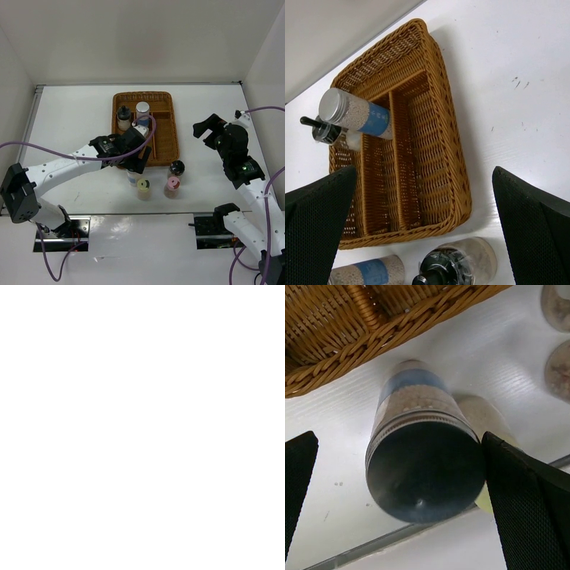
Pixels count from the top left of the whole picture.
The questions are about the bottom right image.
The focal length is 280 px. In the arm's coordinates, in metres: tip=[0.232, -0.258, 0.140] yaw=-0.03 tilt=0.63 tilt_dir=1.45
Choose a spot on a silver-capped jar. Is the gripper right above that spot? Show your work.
Silver-capped jar: pixel (423, 458)
Spot straight below the gripper: (397, 435)
Error right in the image ≈ 0.011 m
Error up in the image ≈ -0.002 m
Image right, in the arm's axes = (cos(yaw), sin(yaw)) = (cos(-0.03), sin(-0.03)) = (1.000, -0.030)
Image up, in the arm's axes = (-sin(yaw), cos(yaw)) = (0.030, 1.000)
Move = error right × image right + error up × image up = 0.011 × (1.000, -0.030) + (-0.002) × (0.030, 1.000) = (0.011, -0.002) m
New position = tip + move = (0.232, -0.258) + (0.011, -0.002) = (0.243, -0.260) m
Length of the move = √(0.011² + (-0.002)²) = 0.011 m
Lined up (within 0.02 m)? 0.011 < 0.02, so yes
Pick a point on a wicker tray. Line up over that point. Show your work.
Wicker tray: pixel (287, 314)
Spot straight below the gripper: (397, 435)
Error right in the image ≈ -0.091 m
Error up in the image ≈ 0.065 m
Image right, in the arm's axes = (cos(yaw), sin(yaw)) = (cos(-0.03), sin(-0.03)) = (1.000, -0.030)
Image up, in the arm's axes = (-sin(yaw), cos(yaw)) = (0.030, 1.000)
Move = error right × image right + error up × image up = -0.091 × (1.000, -0.030) + 0.065 × (0.030, 1.000) = (-0.089, 0.068) m
New position = tip + move = (0.232, -0.258) + (-0.089, 0.068) = (0.143, -0.190) m
Length of the move = √((-0.089)² + 0.068²) = 0.112 m
Already lined up (within 0.02 m)? 0.112 ≥ 0.02, so no
